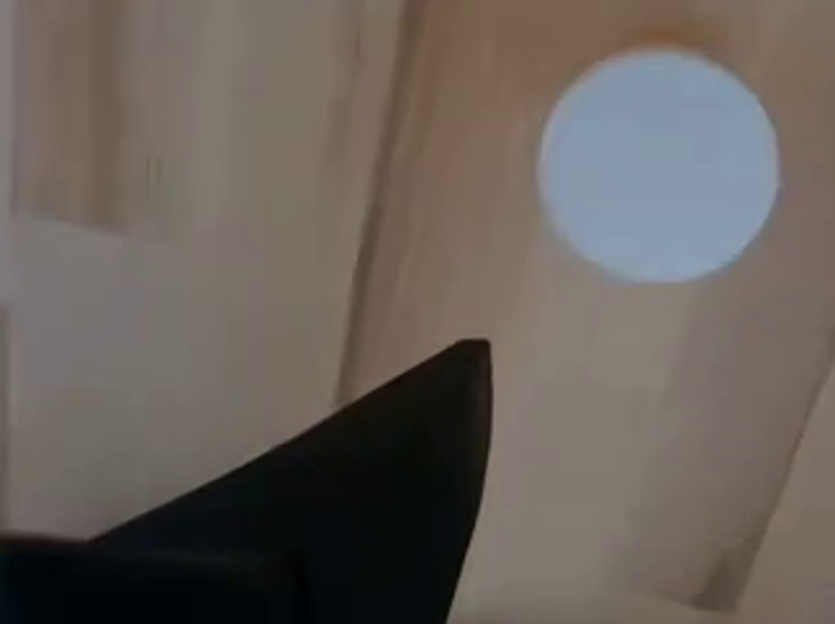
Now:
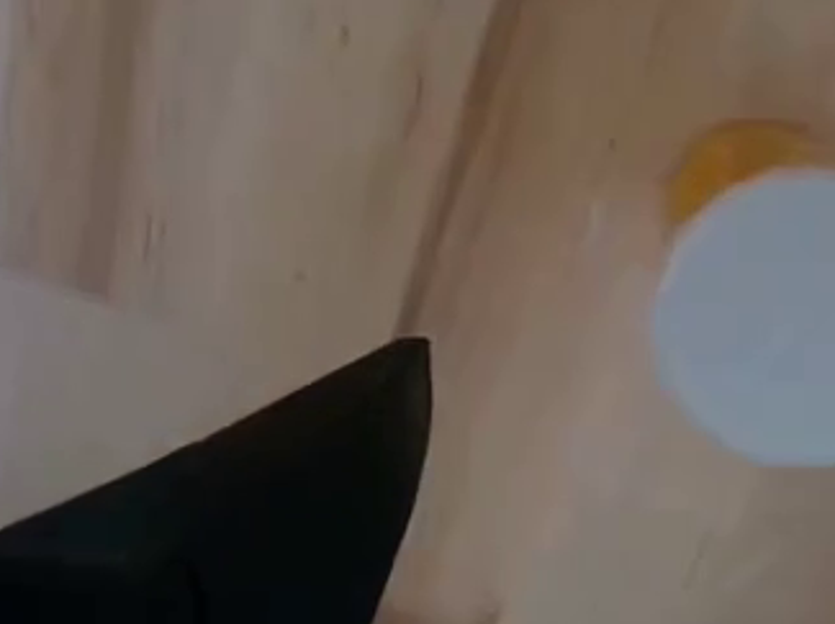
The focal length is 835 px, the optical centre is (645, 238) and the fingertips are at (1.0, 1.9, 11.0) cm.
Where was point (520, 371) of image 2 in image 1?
[470, 266]
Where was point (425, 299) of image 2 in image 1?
[382, 213]
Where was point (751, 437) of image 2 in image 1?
[639, 261]
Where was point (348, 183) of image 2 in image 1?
[308, 121]
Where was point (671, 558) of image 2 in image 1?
[615, 413]
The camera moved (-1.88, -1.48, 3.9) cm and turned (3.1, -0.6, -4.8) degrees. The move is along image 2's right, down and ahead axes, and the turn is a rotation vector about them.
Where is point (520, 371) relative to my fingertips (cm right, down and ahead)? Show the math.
In image 1: (470, 266)
Lens distortion: small
Without the rotation = (470, 266) rotated by (-3.1, 0.6, 4.8) degrees = (475, 297)
Shift in y = 297 - 371 = -74 px
Pixels from centre = 297 - 238 = 59 px
Depth = (focal length × move down - pixels from centre × move ahead) / shift = (835 × (-1.48) - 59 × 3.9) / (-74) = (-1235.8 - 230.1) / (-74) = -1465.9 / (-74) = 19.8 cm
Right of the camera = (x - centre x) × depth / focal length = (520 - 645) × 19.8 / 835 = -3.0 cm
Down from the camera = (y - centre y) × depth / focal length = (371 - 238) × 19.8 / 835 = 3.2 cm
Offset = (right, down, depth) - fingertips = (-3.0, 3.2, 19.8) - (1.0, 1.9, 11.0) = (-4.0, 1.3, 8.8) cm
Is that point where the fingertips would close? no
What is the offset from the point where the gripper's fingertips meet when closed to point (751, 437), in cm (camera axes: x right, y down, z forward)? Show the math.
In image 1: (639, 261)
Lens distortion: small
Without the rotation = (639, 261) rotated by (-3.1, 0.6, 4.8) degrees = (644, 306)
Shift in y = 306 - 437 = -131 px
Pixels from centre = 306 - 238 = 68 px
Depth = (focal length × move down - pixels from centre × move ahead) / shift = (835 × (-1.48) - 68 × 3.9) / (-131) = (-1235.8 - 265.2) / (-131) = -1501 / (-131) = 11.5 cm
Right of the camera = (x - centre x) × depth / focal length = (751 - 645) × 11.5 / 835 = 1.5 cm
Down from the camera = (y - centre y) × depth / focal length = (437 - 238) × 11.5 / 835 = 2.7 cm
Offset = (right, down, depth) - fingertips = (1.5, 2.7, 11.5) - (1.0, 1.9, 11.0) = (0.5, 0.8, 0.5) cm
Is that point where the fingertips would close? yes
